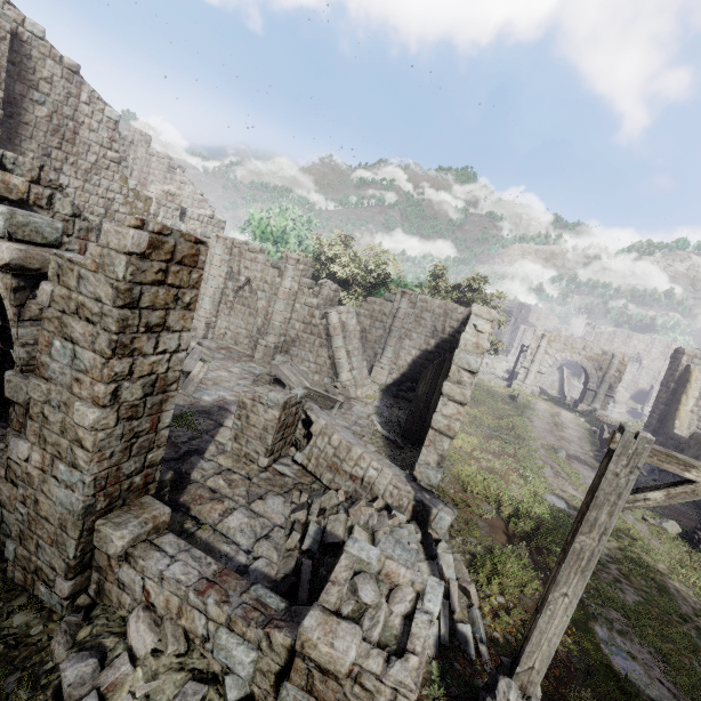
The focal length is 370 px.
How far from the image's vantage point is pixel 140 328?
4.90 metres

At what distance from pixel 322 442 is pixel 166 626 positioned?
5668 mm

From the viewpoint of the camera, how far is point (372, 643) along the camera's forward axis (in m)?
4.10

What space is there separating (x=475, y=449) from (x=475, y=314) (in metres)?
6.88

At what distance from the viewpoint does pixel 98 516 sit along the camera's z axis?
5.29 m

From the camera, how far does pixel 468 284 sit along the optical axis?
94.9 ft

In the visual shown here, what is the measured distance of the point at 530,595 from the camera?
311 inches

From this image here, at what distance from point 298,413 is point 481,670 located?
6.95 m

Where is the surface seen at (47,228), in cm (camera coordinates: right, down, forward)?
(-496, -199, 601)

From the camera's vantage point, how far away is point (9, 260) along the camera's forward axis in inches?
216

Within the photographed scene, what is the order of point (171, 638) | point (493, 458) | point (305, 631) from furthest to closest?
point (493, 458) > point (171, 638) > point (305, 631)

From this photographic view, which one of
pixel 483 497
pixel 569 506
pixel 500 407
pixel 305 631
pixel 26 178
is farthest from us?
pixel 500 407

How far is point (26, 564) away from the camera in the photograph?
5.47 m

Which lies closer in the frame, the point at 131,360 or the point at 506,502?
the point at 131,360

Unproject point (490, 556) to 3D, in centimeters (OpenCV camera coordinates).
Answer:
(347, 511, 904)

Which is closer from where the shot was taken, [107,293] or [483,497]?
[107,293]

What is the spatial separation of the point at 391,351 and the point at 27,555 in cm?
1916

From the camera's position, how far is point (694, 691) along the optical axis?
673 centimetres

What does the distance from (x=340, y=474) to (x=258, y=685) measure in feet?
17.5

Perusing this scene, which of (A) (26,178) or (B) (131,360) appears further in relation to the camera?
(A) (26,178)

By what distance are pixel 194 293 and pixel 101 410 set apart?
2.02 m

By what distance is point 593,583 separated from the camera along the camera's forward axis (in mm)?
8990

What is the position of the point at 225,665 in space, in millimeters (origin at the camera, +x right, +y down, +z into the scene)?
(-1599, 4030, 4690)
